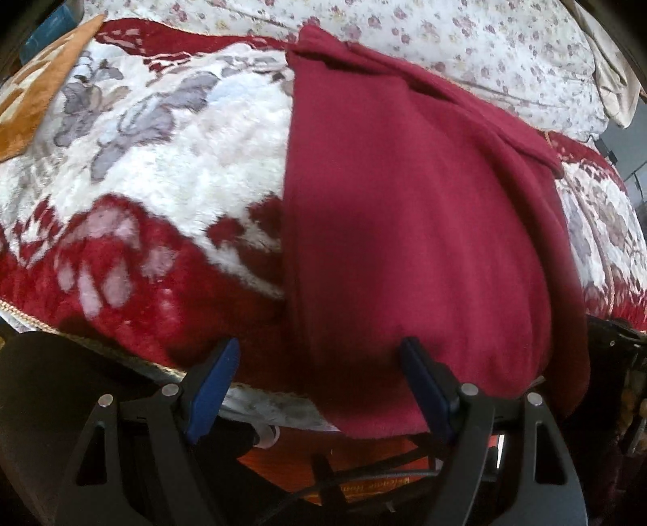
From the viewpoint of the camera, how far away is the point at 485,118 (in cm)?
20.0

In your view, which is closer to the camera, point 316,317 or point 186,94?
point 316,317

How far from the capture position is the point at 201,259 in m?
0.117

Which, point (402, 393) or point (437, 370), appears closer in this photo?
point (437, 370)

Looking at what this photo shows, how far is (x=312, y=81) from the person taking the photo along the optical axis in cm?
16.7

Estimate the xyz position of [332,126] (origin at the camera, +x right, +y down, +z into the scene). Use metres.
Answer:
(0.008, -0.097, 0.147)

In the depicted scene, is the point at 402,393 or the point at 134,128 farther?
the point at 134,128

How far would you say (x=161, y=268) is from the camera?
10.9 centimetres

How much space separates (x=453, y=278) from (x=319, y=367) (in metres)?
0.087

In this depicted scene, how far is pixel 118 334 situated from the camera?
105 millimetres

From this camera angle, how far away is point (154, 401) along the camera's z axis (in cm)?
6.0

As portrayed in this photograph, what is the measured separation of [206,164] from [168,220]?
45 millimetres

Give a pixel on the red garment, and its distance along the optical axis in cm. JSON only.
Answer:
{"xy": [404, 226], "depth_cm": 12.8}

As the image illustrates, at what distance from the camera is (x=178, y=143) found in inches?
5.24

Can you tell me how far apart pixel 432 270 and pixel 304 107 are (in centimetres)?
14.3

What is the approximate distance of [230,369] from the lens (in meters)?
0.098

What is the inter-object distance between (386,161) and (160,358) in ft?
0.582

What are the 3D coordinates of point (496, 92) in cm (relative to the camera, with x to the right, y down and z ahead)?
(39.5, -40.0, 34.0)
